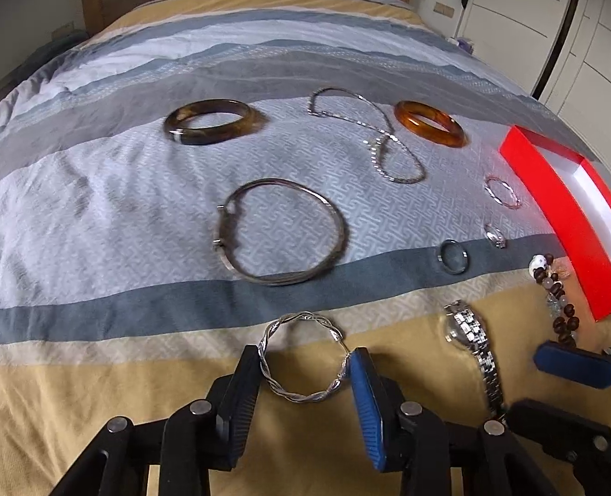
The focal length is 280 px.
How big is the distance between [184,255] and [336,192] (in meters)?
0.09

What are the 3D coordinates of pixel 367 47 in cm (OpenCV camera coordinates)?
(12.0, -40.2, 44.9)

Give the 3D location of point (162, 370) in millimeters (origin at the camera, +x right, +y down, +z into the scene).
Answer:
(-61, 50, 100)

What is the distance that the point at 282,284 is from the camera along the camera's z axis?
0.13 m

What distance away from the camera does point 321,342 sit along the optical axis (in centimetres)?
11.5

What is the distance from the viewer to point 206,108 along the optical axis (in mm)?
225

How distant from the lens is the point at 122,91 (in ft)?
0.92

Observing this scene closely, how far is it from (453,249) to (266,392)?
0.423 ft

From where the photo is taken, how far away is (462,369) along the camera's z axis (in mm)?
109

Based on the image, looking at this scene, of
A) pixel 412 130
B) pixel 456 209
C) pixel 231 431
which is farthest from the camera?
pixel 412 130

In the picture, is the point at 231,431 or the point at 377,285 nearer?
the point at 231,431

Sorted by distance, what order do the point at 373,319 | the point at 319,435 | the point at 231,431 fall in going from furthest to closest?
1. the point at 373,319
2. the point at 319,435
3. the point at 231,431

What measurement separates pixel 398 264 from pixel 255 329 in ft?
0.26

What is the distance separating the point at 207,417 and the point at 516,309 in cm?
16.8

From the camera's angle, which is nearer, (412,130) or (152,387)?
(152,387)

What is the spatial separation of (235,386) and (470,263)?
0.464ft

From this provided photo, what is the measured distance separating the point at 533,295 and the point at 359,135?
0.575ft

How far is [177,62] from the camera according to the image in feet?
1.11

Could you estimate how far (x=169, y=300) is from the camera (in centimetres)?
12.0

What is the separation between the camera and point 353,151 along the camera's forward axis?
7.78 inches

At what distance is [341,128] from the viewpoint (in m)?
0.22

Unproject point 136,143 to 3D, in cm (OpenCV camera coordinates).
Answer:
(-13.9, -9.1, 19.5)

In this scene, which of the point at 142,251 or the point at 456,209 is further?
the point at 456,209
